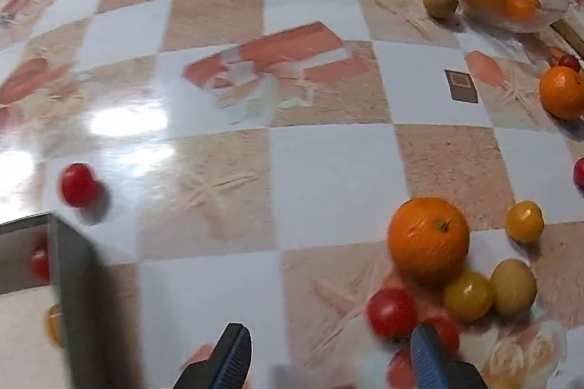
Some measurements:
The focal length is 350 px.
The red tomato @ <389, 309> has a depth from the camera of 13.8 centimetres.
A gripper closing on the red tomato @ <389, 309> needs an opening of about 2.1 centimetres.
